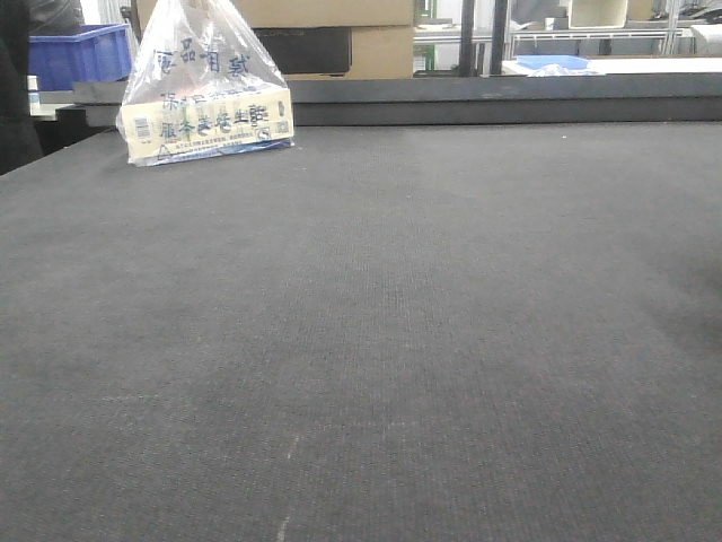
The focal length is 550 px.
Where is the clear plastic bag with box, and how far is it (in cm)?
(197, 94), 77.9 cm
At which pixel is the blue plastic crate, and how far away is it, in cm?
(97, 52), 176.0 cm
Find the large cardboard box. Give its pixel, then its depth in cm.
(381, 32), 97.6 cm
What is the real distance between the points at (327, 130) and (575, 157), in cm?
42.5
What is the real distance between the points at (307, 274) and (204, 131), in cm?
44.5
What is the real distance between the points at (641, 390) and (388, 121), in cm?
76.9
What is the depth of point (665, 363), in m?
0.32
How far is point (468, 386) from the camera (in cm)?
30.6
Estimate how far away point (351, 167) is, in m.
0.75
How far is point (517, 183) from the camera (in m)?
0.66
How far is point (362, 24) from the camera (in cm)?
96.7
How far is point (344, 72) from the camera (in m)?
1.00
